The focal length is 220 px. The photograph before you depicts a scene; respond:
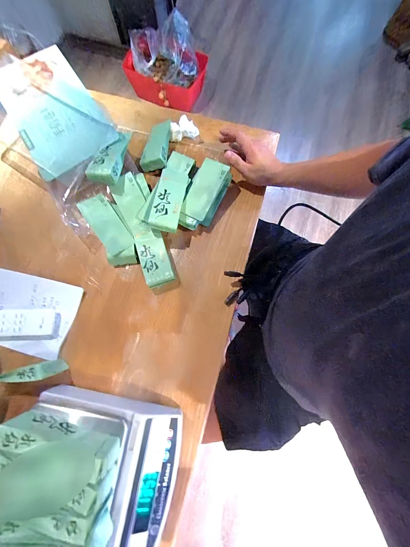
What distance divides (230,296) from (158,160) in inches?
13.39

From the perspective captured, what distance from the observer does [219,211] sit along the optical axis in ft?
1.65

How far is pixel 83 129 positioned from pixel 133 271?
1.110 feet

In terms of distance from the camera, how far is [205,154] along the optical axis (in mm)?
551

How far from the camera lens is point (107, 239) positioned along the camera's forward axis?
17.58 inches

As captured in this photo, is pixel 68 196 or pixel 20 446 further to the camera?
pixel 68 196

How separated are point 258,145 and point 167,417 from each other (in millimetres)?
550

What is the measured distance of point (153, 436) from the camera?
357 millimetres

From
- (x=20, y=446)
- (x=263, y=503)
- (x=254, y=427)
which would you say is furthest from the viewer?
(x=263, y=503)

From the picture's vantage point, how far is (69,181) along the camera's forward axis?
1.500 ft

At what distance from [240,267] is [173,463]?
0.36m

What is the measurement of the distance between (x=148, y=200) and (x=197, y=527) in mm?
1315

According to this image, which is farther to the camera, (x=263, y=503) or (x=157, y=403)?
(x=263, y=503)

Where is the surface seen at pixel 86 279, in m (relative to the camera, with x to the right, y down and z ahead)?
(-0.247, 0.013, 0.461)

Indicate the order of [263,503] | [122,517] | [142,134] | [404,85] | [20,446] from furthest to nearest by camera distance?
[404,85]
[263,503]
[142,134]
[122,517]
[20,446]

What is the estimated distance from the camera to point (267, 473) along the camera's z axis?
1.05 metres

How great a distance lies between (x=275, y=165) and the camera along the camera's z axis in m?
0.47

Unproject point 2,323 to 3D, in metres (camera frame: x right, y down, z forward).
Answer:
(-0.385, 0.095, 0.421)

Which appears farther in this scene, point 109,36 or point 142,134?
point 109,36

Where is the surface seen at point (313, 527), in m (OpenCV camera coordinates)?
(0.473, 1.113, 0.969)

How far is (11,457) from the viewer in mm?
273

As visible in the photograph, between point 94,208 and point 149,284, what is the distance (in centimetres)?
19.4

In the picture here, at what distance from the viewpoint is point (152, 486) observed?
0.35 meters
